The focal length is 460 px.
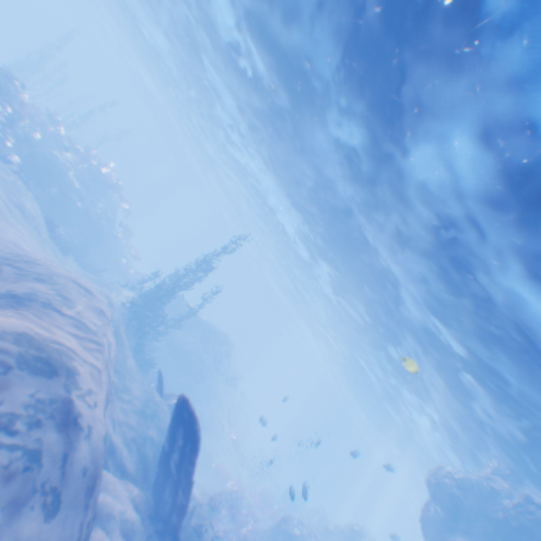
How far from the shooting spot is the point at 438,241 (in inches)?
578

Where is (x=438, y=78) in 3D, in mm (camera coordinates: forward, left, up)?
(10420, -3796, 4298)

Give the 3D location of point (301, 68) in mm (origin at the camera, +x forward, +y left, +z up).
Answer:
(16411, -1125, 7039)

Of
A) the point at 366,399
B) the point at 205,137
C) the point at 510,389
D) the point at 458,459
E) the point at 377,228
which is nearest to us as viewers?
the point at 510,389

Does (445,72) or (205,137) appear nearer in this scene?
(445,72)

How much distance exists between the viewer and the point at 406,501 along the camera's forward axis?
7741 centimetres

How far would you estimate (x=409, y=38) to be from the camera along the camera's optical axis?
34.5ft

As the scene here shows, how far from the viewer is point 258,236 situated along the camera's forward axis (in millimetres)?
49051

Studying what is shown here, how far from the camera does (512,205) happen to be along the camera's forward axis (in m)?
10.5

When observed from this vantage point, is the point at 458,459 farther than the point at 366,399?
No

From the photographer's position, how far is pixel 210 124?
36487 millimetres

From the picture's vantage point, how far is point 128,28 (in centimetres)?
4422

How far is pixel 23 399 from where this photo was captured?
21.2 ft

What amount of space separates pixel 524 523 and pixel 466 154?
578 inches

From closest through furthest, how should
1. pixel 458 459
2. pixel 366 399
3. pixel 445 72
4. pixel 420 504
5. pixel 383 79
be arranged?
pixel 445 72 < pixel 383 79 < pixel 420 504 < pixel 458 459 < pixel 366 399

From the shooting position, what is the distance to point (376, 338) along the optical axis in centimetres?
2941

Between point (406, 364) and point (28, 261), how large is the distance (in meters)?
10.5

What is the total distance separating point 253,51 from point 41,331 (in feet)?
50.9

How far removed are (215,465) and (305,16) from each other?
25194mm

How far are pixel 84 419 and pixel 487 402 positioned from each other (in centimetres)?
1696

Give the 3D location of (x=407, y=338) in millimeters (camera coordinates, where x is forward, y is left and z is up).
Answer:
(23465, -7163, -3582)

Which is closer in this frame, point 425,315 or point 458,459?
point 425,315

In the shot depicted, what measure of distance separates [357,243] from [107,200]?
2062cm
